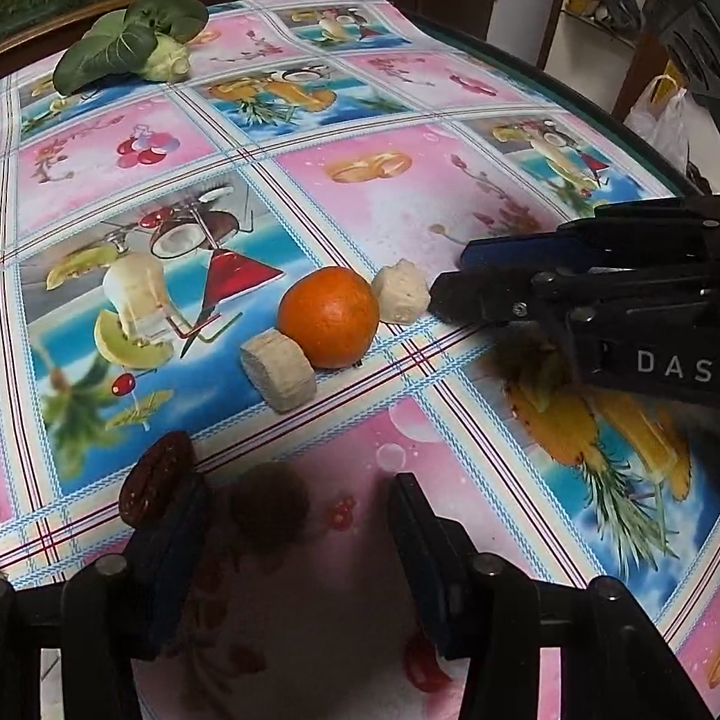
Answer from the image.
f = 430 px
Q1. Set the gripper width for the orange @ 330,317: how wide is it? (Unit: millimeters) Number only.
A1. 29

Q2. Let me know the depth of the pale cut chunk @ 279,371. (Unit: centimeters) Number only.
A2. 12.4

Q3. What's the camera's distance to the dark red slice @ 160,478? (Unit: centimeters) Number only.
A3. 11.4

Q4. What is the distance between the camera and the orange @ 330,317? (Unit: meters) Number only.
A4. 0.124

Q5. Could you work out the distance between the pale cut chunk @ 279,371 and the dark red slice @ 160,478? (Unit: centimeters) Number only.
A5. 4.6

